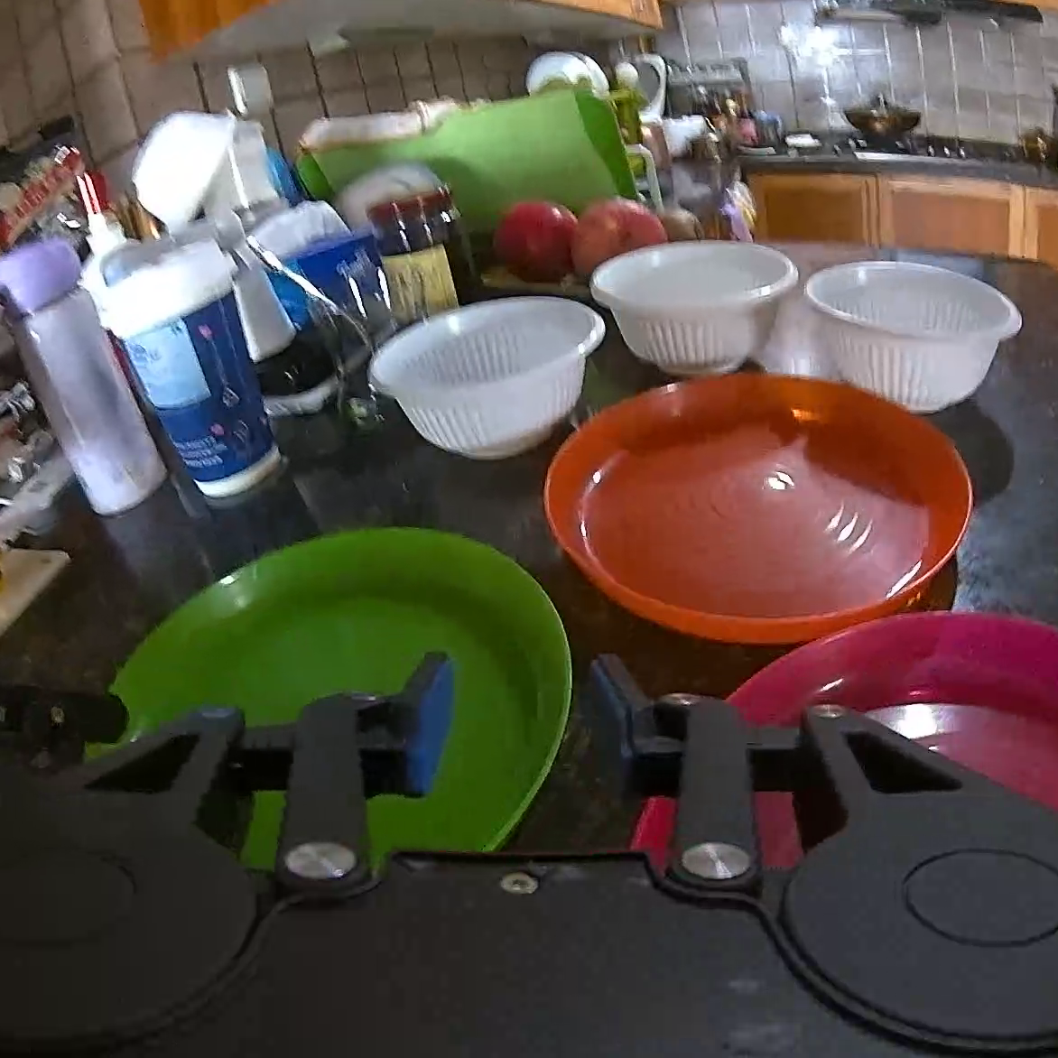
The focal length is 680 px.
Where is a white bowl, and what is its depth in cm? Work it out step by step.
Pixel: (493, 406)
Edges: (391, 397), (584, 365)
Size in pixels = √((584 - 391)² + (397 - 365)²) = 196 px
True size ≈ 10.0 cm
Distance = focal length · true size / size in pixels = 680 · 10.0 / 196 = 34.7 cm
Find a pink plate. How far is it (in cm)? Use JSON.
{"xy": [1034, 708], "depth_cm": 17.0}
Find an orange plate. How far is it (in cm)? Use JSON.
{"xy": [733, 508], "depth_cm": 30.0}
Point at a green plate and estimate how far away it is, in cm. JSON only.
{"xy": [348, 610], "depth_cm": 28.9}
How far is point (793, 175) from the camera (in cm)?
222.5
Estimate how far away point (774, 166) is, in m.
2.235
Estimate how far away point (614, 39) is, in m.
2.457
